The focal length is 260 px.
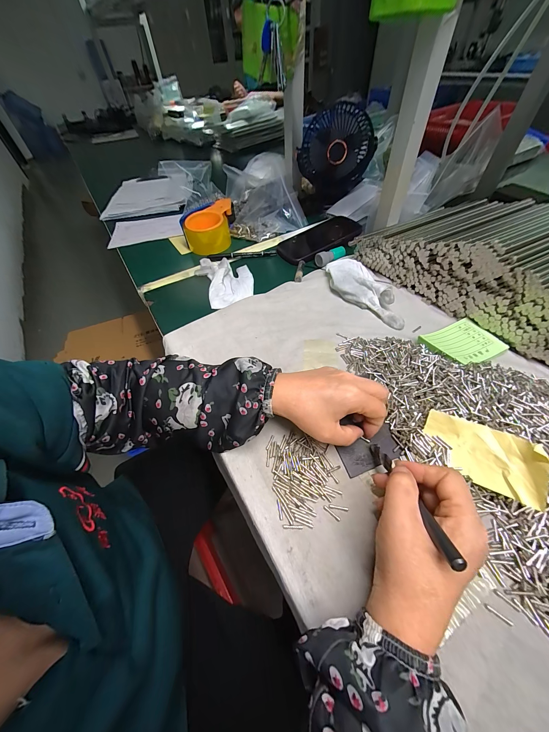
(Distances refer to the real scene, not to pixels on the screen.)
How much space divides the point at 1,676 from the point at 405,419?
1.117 ft

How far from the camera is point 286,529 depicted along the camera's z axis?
0.758 ft

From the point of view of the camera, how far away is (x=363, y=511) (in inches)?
9.37

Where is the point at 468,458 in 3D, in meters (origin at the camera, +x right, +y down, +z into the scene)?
(0.187, 0.089, 0.248)

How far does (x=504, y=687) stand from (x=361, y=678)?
116 mm

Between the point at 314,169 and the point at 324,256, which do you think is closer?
the point at 324,256

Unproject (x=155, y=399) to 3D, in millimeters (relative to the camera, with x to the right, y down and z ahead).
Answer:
(-126, 36, 272)

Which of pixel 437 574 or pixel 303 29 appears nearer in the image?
pixel 437 574

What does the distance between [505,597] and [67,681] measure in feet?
0.994

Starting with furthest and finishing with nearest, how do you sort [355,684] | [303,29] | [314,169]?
[314,169] > [303,29] > [355,684]

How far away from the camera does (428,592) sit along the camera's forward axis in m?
0.155

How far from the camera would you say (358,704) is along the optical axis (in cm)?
13.4

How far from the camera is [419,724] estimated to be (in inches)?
5.05

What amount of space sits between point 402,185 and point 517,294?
0.828 feet

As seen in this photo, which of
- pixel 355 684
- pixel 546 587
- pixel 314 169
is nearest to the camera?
pixel 355 684

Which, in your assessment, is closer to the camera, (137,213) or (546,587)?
(546,587)

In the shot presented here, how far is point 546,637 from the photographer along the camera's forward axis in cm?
18.3

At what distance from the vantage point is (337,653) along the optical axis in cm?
15.2

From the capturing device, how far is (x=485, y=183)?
57.2 cm

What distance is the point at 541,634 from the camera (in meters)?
0.184

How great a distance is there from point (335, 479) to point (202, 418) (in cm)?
14.7

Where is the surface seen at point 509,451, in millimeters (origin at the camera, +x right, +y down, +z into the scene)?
(209, 76, 229)

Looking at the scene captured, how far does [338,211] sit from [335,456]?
0.568 m
